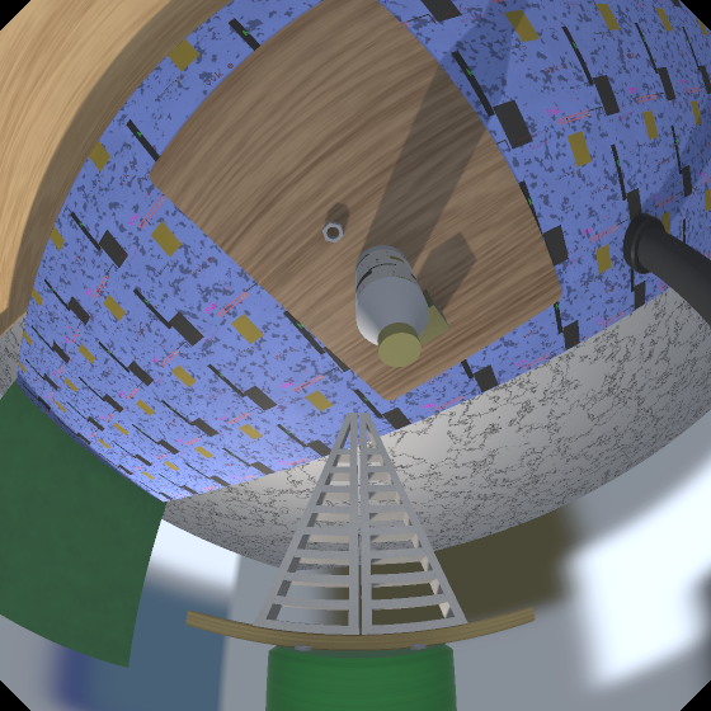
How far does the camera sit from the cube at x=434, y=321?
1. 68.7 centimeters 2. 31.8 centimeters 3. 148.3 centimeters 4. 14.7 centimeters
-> 2
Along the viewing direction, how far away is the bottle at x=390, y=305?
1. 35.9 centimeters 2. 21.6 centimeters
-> 2
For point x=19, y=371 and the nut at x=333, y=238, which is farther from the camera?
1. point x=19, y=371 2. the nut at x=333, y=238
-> 1
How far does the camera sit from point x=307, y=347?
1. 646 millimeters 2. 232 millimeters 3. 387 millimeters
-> 3
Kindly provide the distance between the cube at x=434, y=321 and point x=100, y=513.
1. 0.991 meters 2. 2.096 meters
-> 1
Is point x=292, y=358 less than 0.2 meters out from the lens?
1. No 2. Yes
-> 1
